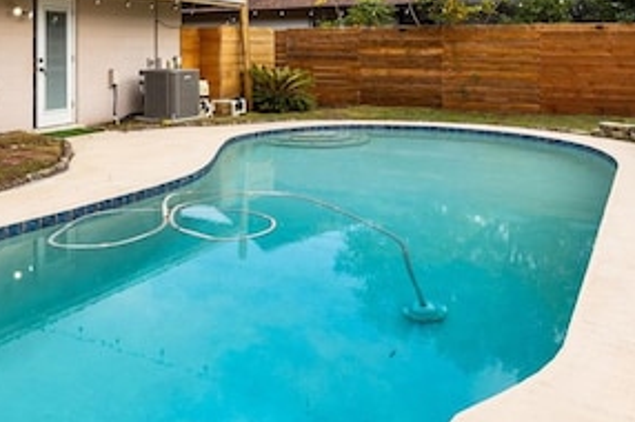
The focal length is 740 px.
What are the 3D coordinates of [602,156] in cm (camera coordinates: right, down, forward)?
(377, -77, 1029)

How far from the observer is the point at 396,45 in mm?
15084

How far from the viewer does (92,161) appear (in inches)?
333

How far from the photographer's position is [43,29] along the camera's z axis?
10441 millimetres

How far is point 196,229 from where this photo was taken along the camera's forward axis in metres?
6.50

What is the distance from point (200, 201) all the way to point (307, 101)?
7685 mm

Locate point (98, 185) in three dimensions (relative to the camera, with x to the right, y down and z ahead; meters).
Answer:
(-2.16, -0.25, 7.08)

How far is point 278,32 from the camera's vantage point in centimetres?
1573

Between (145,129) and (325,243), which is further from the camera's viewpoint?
(145,129)

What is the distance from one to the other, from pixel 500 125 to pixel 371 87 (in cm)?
344

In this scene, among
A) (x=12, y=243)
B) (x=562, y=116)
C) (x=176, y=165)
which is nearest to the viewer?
(x=12, y=243)

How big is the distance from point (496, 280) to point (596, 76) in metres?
9.65

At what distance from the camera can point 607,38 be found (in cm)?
1370

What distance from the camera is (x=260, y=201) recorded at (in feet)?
25.2

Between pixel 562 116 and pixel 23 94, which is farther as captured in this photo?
pixel 562 116

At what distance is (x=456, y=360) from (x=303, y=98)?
11.0 meters

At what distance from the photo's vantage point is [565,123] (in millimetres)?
13324

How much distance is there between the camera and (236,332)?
446 cm

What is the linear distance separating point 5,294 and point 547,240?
4.43 metres

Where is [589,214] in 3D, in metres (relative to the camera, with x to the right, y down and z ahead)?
(2.61, -0.01, 7.54)

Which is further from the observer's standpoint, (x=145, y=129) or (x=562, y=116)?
(x=562, y=116)

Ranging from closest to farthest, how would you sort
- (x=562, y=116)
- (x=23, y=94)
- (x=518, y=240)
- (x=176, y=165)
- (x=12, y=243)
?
(x=12, y=243) → (x=518, y=240) → (x=176, y=165) → (x=23, y=94) → (x=562, y=116)

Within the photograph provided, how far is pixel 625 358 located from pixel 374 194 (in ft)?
15.1
